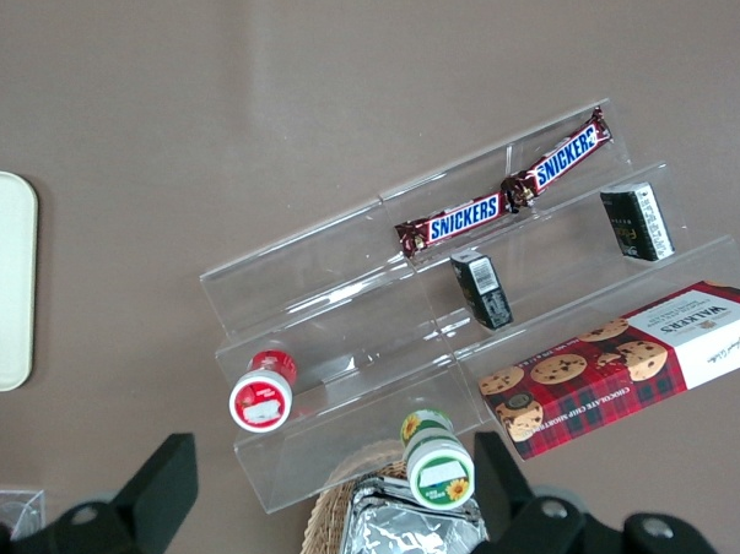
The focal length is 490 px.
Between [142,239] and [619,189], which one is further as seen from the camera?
[142,239]

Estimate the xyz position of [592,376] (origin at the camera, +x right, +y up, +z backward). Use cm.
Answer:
(16.8, -7.5, -37.0)

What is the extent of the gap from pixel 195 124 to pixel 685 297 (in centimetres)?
52.0

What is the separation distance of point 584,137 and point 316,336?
374mm

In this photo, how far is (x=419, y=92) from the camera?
0.55 meters

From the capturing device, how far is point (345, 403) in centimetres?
48.7

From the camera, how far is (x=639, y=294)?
462 mm

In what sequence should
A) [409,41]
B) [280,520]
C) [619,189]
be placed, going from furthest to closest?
1. [280,520]
2. [409,41]
3. [619,189]

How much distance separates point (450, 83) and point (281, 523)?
575mm

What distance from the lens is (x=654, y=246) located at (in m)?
0.46

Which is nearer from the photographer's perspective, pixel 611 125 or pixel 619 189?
pixel 619 189

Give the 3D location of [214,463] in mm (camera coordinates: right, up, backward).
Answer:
(-192, -231, -607)

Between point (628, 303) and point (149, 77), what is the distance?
548mm

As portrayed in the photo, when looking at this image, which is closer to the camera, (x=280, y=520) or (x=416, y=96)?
(x=416, y=96)

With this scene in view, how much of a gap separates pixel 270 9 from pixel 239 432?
488mm

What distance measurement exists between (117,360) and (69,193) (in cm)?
20.0

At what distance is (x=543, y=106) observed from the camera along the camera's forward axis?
0.56m

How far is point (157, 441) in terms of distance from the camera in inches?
24.26

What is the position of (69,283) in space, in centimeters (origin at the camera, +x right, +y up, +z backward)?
(-34.5, -0.8, -56.3)

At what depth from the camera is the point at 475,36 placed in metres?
0.55

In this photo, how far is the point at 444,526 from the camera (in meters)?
0.54

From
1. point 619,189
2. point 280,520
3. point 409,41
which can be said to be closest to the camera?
point 619,189

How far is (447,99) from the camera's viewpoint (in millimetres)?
557
